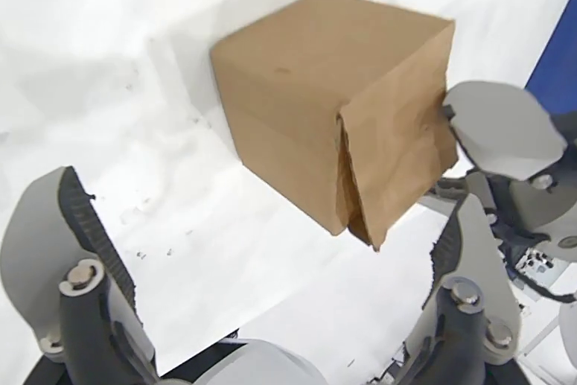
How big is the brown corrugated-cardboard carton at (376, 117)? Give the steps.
Real size ≈ 12.5 cm
Endpoints: (264, 17), (440, 175)
Apparent size = √((440 - 264)² + (175 - 17)²) = 237 px
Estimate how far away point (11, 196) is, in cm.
15.2
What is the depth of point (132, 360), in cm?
7.0
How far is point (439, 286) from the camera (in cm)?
8.3
